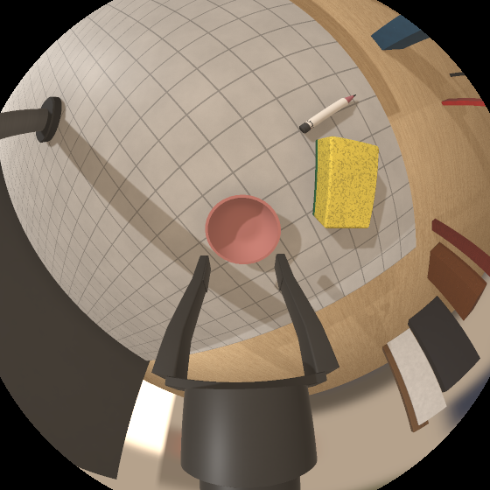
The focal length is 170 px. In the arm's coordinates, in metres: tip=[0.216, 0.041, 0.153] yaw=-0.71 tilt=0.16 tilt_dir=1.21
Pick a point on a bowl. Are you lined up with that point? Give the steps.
Bowl: at (242, 229)
Spot straight below the gripper: (244, 235)
Offset right in the picture ≈ -0.002 m
Offset up in the picture ≈ 0.007 m
Picture right, in the arm's axes = (cos(yaw), sin(yaw)) = (cos(-0.71), sin(-0.71)) = (0.758, -0.652)
Picture up, in the arm's axes = (-sin(yaw), cos(yaw)) = (0.652, 0.758)
Move = offset right × picture right + offset up × picture up = -0.002 × (0.758, -0.652) + 0.007 × (0.652, 0.758) = (0.003, 0.007) m
Goal = tip + move = (0.216, 0.041) + (0.003, 0.007) = (0.219, 0.048) m
Distance to move = √(0.003² + 0.007²) = 0.008 m
Lined up (within 0.02 m)? 0.008 < 0.02, so yes
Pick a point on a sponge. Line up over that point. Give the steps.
Sponge: at (345, 182)
Spot straight below the gripper: (244, 235)
Offset right in the picture ≈ 0.097 m
Offset up in the picture ≈ 0.073 m
Picture right, in the arm's axes = (cos(yaw), sin(yaw)) = (cos(-0.71), sin(-0.71)) = (0.758, -0.652)
Picture up, in the arm's axes = (-sin(yaw), cos(yaw)) = (0.652, 0.758)
Move = offset right × picture right + offset up × picture up = 0.097 × (0.758, -0.652) + 0.073 × (0.652, 0.758) = (0.121, -0.008) m
Goal = tip + move = (0.216, 0.041) + (0.121, -0.008) = (0.337, 0.033) m
Distance to move = √(0.121² + (-0.008)²) = 0.121 m
Lined up to begin with (within 0.02 m)? 0.121 ≥ 0.02, so no
